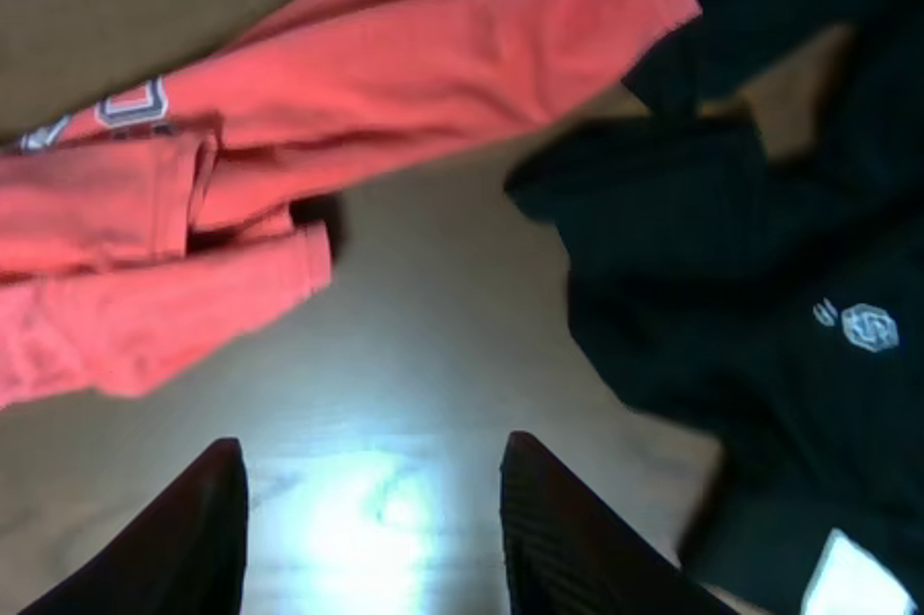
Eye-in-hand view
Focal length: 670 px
Using the camera on the wrist, should the hand be nudged up or down to point right at the small white label near (x=847, y=583)? Format: JSON

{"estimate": "down"}

How much lateral travel brings the tool tip in line with the small white label near (x=847, y=583)? In metres, please. No need to be exact. Format: JSON Use signs: + is right.

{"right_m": 0.28}

